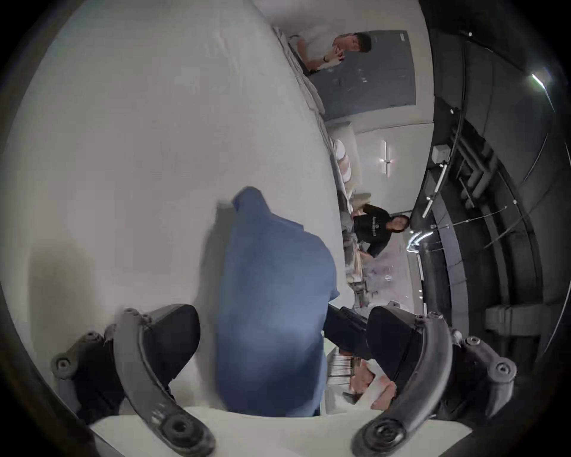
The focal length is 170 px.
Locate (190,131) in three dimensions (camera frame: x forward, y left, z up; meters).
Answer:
(0.109, 0.077, 0.079)

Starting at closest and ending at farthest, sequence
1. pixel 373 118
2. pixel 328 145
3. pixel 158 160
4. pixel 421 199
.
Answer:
pixel 158 160 → pixel 328 145 → pixel 373 118 → pixel 421 199

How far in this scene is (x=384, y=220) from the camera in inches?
70.67

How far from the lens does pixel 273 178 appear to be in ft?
0.772

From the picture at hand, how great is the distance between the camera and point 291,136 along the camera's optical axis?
13.74 inches

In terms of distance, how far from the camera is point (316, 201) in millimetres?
464

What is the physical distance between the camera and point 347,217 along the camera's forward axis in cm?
173.0

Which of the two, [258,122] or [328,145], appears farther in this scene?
[328,145]

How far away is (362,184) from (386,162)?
35.43 inches

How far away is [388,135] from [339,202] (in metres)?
2.237

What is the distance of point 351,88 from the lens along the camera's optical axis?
1.991 m

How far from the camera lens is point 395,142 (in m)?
2.767

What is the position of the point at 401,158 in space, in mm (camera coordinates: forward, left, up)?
(3110, -2675, 1623)

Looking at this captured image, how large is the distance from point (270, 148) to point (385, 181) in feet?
15.247

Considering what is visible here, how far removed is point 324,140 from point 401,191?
4.430 m

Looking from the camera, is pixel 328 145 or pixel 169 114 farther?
pixel 328 145

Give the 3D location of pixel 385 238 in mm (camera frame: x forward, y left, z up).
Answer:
(1805, -1188, -119)

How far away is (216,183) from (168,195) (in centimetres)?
4.7

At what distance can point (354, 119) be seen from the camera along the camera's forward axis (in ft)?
8.230

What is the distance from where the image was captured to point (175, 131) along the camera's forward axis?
9.5 centimetres

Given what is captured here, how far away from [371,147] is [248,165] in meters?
3.760

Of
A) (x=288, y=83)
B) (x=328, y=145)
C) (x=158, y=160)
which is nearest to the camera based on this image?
(x=158, y=160)

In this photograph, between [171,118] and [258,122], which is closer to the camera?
[171,118]
